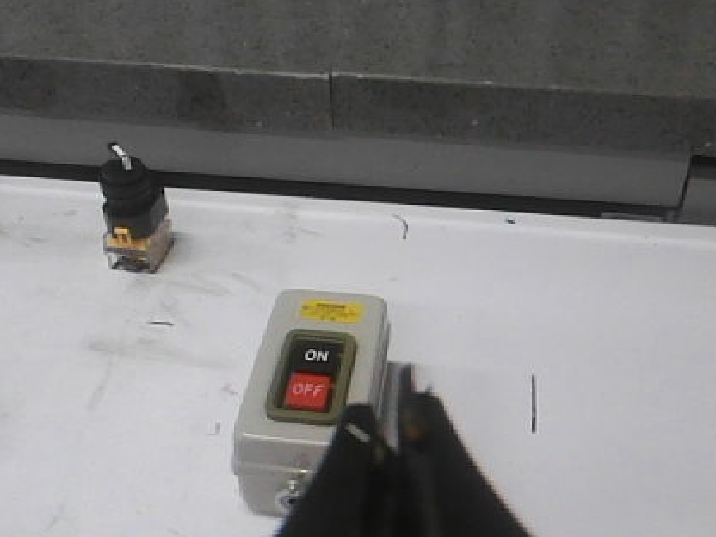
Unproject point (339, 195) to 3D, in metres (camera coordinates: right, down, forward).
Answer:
(-0.012, -0.050, 0.573)

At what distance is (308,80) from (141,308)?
0.166 metres

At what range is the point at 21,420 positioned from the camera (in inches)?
16.70

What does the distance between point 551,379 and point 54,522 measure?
0.806 ft

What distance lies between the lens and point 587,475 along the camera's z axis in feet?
1.290

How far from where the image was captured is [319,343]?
1.266 feet

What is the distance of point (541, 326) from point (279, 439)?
0.185 metres

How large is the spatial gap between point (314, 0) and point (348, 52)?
8.9 centimetres

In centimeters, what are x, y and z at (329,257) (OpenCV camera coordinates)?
(-1.7, -0.7, 52.0)

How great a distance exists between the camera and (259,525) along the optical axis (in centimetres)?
37.6

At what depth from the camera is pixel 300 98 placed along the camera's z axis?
20.27 inches

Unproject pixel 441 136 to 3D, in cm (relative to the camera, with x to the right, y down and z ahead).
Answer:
(5.2, -8.2, 52.1)

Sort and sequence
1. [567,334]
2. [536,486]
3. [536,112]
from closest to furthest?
[536,486] → [567,334] → [536,112]

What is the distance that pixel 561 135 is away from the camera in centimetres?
50.5

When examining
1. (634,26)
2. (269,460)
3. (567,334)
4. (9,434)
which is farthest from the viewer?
(634,26)

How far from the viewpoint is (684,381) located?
43.6 centimetres

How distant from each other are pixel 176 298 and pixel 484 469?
203 mm

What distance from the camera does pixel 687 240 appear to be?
1.733 feet

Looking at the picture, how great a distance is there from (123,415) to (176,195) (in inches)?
7.59

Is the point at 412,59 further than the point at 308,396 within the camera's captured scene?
Yes

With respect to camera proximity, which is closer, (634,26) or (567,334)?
(567,334)

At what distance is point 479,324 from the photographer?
0.473 m

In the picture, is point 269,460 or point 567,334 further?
point 567,334
